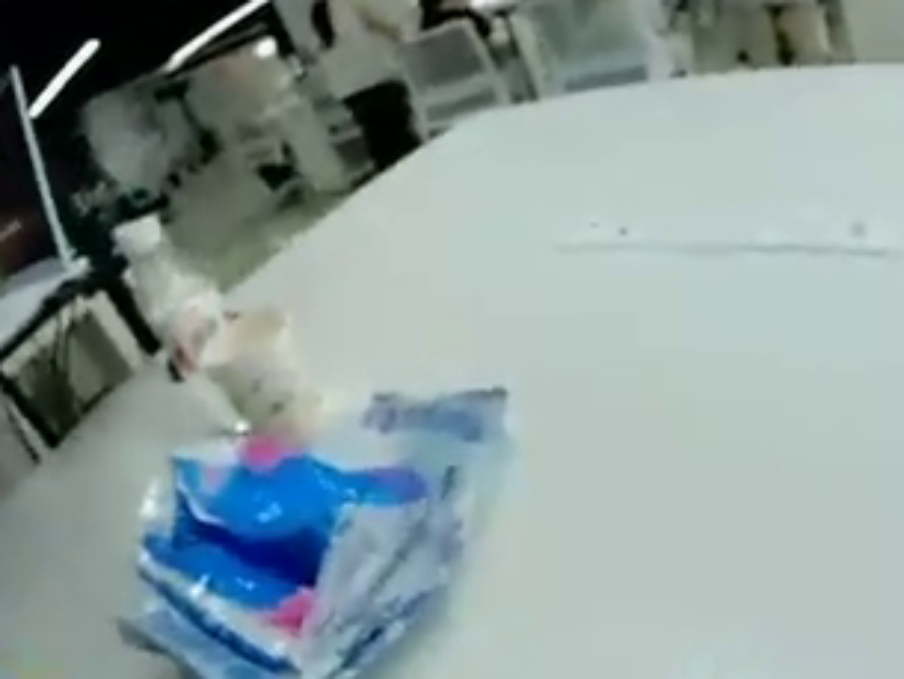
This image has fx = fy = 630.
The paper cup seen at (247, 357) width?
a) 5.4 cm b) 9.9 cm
a) 5.4 cm
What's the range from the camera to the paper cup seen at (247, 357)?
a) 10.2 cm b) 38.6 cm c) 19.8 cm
b) 38.6 cm
